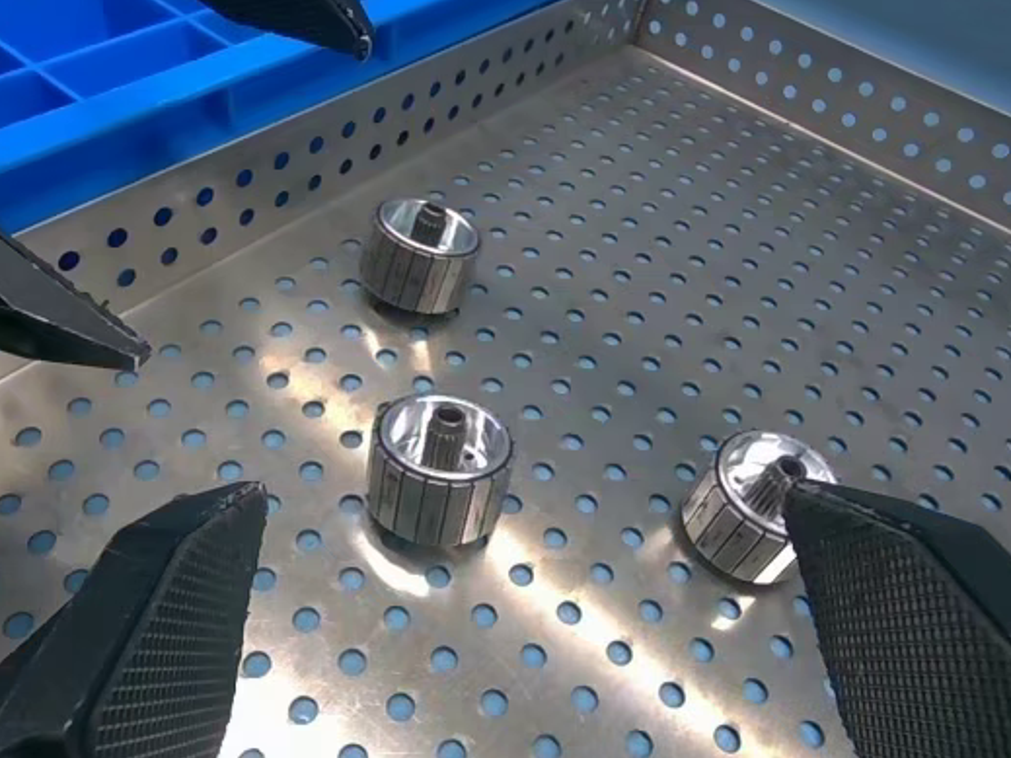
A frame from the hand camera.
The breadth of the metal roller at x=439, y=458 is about 3.5 cm.
